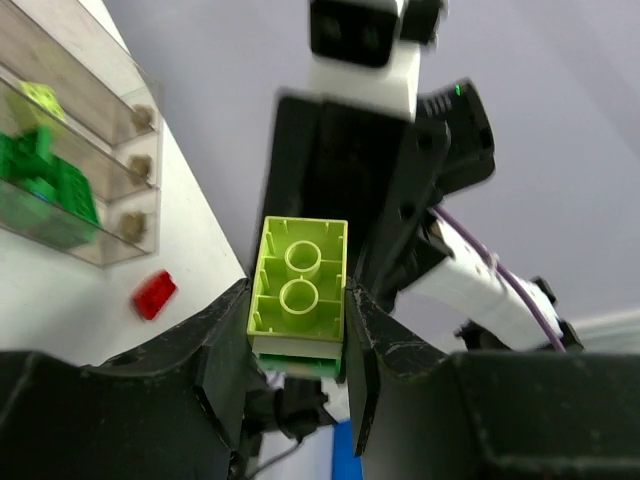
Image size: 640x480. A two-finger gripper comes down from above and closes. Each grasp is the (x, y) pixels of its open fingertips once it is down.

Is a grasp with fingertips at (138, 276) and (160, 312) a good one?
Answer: Yes

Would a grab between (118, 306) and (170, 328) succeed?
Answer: No

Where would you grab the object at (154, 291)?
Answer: [[126, 274], [174, 305]]

